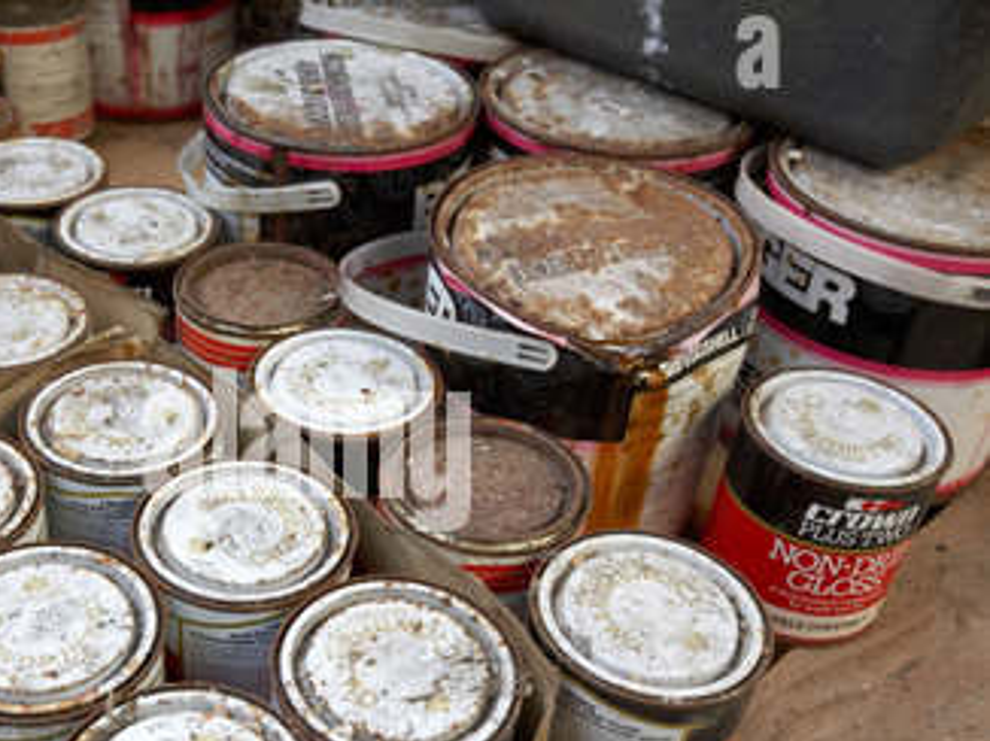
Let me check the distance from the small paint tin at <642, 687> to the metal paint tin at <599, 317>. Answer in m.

0.219 metres

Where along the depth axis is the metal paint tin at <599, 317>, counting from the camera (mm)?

935 millimetres

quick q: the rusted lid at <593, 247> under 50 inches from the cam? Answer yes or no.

yes

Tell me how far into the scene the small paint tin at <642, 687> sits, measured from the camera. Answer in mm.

800 millimetres

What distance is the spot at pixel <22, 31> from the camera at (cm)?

135.0 centimetres

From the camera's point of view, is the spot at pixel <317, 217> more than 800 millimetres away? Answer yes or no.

yes

